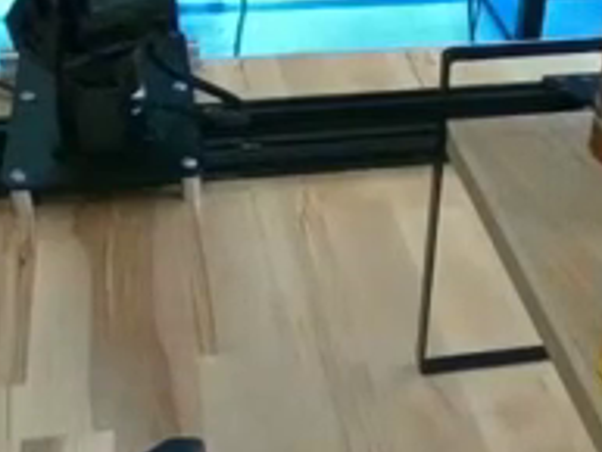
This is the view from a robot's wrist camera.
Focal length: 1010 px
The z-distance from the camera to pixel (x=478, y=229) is 0.643 metres.
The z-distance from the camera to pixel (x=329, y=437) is 0.493 metres.
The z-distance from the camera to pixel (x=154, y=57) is 0.709 metres.
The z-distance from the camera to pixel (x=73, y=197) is 0.673 metres.
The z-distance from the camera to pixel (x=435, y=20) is 2.758 metres.
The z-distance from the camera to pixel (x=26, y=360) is 0.543 metres.
